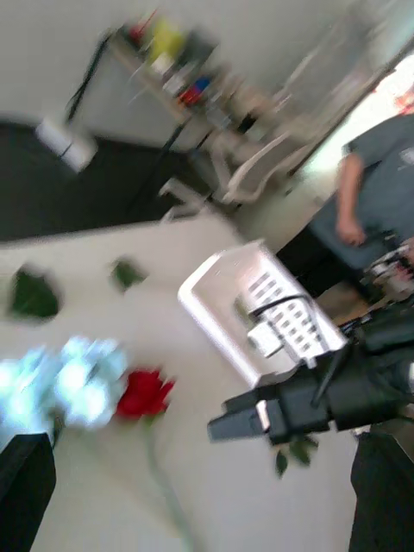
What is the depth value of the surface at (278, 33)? 288 cm
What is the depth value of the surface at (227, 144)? 253 cm
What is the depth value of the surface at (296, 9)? 281 cm
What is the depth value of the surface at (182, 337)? 65 cm
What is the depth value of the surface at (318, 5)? 295 cm
